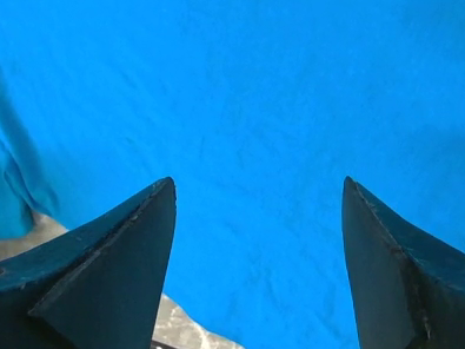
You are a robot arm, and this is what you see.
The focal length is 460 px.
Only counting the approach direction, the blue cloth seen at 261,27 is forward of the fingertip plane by 147 mm.
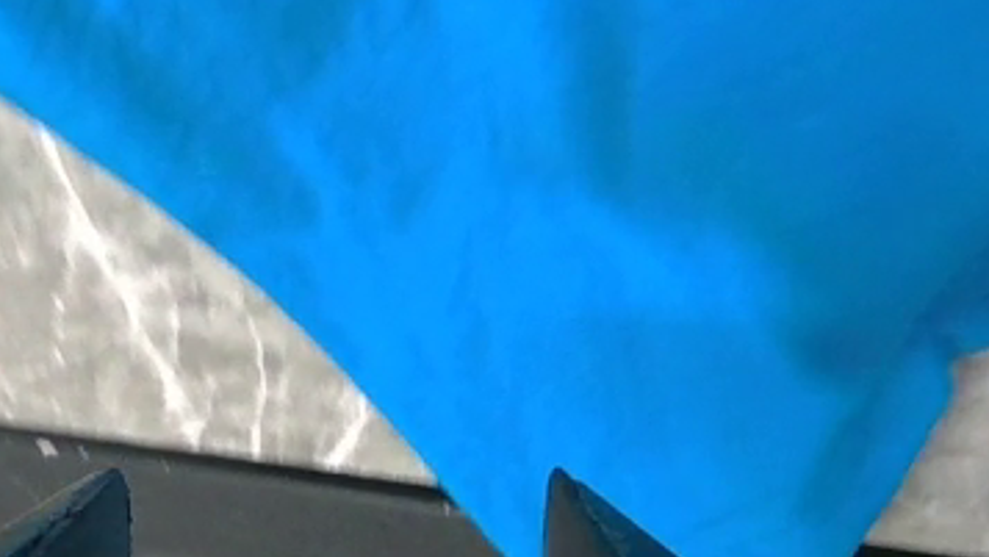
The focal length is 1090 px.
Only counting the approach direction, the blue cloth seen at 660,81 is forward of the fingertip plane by 67 mm.
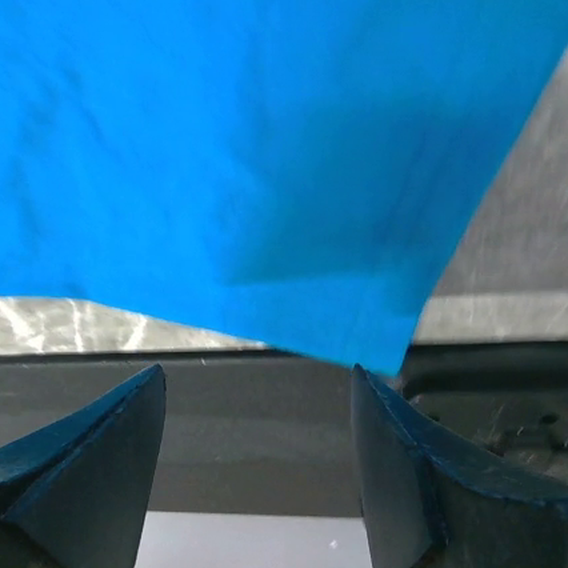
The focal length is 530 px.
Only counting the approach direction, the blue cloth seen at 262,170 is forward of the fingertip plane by 43 mm.
